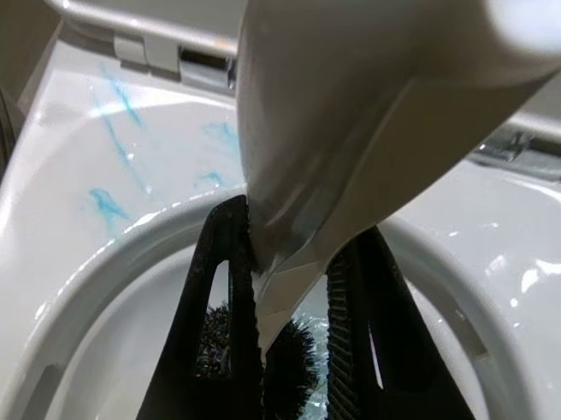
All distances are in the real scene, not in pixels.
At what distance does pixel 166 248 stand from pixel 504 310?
205mm

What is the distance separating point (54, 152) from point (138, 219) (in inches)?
2.71

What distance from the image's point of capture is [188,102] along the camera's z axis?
1.114 feet

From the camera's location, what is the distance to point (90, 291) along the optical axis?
1.040ft

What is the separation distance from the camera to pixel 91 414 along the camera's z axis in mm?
365

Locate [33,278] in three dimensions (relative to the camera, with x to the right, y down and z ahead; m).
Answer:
(-0.142, 0.039, 0.301)

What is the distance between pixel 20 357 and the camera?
0.288 m

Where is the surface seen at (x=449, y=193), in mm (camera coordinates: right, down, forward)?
(98, -10, 332)

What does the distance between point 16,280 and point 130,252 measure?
0.219 feet

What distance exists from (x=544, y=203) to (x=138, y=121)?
24.5 centimetres

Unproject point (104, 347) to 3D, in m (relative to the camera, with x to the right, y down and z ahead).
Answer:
(-0.122, 0.094, 0.364)

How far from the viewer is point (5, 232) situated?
308 mm

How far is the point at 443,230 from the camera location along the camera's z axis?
325mm

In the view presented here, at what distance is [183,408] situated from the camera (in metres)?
0.073

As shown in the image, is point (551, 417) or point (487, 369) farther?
point (487, 369)

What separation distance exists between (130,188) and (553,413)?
0.871 feet

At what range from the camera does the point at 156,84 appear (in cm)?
34.2

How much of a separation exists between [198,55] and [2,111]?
0.266 m

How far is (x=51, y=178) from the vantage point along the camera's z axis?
12.60 inches
